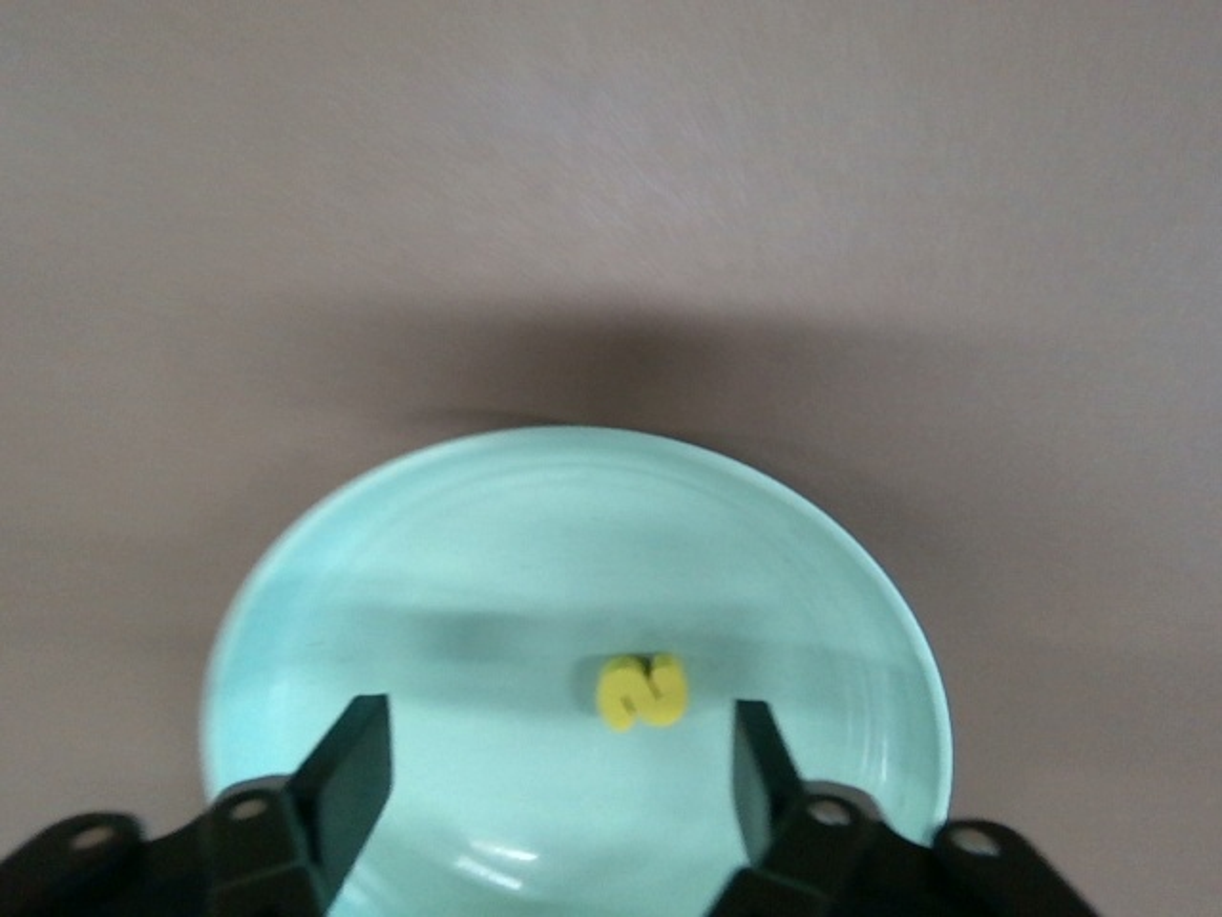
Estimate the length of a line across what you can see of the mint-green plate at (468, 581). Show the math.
Actual size ≈ 18.5 cm
Edge pixels: (210, 672), (936, 672)
Size in the image = 936 − 210 = 726 px
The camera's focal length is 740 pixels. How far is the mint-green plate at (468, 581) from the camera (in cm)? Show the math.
Distance from the camera = focal length × actual size ÷ size in the image = 740 × 18.5 ÷ 726 = 18.9 cm
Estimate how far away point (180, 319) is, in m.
0.194
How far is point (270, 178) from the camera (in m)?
0.184
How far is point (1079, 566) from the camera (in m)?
0.201
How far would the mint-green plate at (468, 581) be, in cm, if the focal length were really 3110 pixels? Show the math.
Distance from the camera = focal length × actual size ÷ size in the image = 3110 × 18.5 ÷ 726 = 79.2 cm
